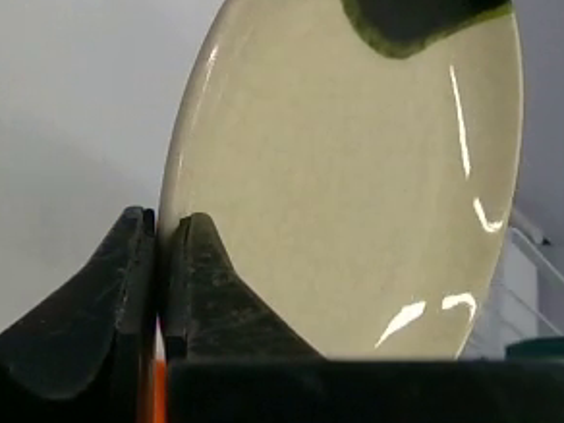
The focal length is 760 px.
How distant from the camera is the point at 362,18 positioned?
0.184m

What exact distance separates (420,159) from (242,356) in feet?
0.478

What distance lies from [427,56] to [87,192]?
21.3 cm

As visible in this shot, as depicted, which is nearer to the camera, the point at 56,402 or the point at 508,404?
the point at 508,404

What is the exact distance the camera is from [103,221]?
0.374 meters

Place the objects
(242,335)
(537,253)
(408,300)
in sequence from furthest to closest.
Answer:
(537,253)
(408,300)
(242,335)

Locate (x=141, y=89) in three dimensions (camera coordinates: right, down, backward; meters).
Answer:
(-0.078, -0.068, -0.412)

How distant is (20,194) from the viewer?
336 mm

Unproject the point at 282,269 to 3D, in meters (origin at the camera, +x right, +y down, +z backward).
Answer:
(0.000, 0.013, -0.183)

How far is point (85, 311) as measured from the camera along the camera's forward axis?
0.308 feet

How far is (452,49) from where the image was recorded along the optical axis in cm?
21.3

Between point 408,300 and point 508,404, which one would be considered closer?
point 508,404

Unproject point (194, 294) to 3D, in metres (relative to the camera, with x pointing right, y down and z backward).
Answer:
(-0.012, 0.011, -0.101)

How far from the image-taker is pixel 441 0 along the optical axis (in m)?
0.201

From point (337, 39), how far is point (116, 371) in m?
0.112

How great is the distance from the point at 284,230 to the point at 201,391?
14.1 cm

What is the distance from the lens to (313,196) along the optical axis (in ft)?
0.609

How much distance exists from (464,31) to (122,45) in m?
0.239

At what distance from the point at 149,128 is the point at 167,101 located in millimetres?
24

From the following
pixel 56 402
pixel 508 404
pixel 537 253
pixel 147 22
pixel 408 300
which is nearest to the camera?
pixel 508 404

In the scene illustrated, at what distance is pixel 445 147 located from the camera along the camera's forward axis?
22.4 centimetres

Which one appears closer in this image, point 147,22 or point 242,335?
point 242,335

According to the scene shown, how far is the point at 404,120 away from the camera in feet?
0.680
